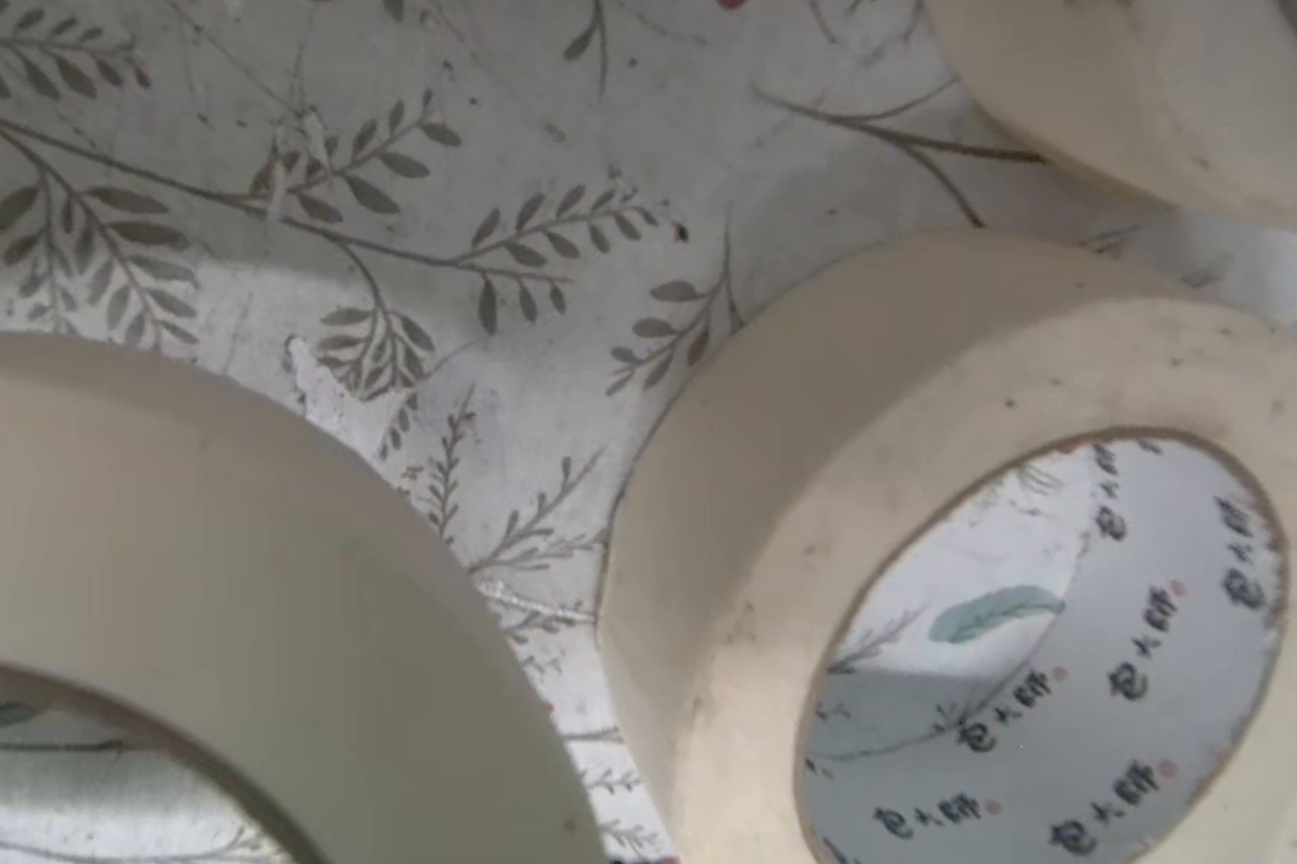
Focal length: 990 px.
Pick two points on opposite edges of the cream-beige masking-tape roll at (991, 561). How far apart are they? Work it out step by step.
True size ≈ 12.0 cm
Edge pixels: (625, 490), (1293, 768)
Size in the image = √((1293 − 625)² + (768 − 490)²) = 724 px
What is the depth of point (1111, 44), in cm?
11.5
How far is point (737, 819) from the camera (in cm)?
14.0
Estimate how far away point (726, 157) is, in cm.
14.7
